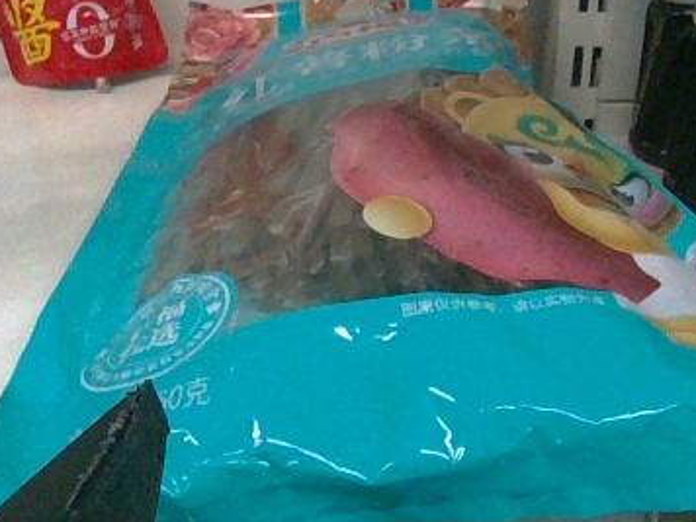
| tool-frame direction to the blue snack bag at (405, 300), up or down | Down. |
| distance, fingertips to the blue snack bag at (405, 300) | 9.6 centimetres. |
